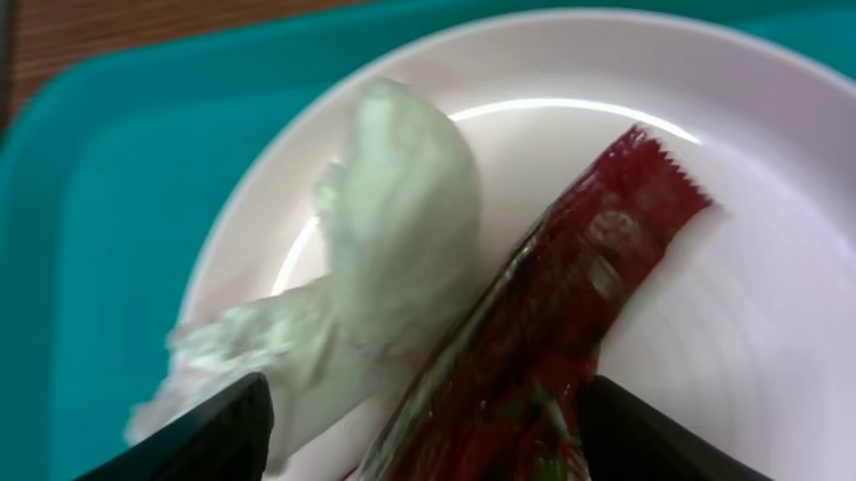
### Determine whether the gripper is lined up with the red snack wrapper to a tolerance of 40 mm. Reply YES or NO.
YES

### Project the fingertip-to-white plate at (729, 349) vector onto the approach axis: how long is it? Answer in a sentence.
The along-axis distance from the fingertips to the white plate works out to 8 mm.

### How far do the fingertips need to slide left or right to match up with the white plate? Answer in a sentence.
The lateral shift required before the jaws line up with the white plate is 70 mm right.

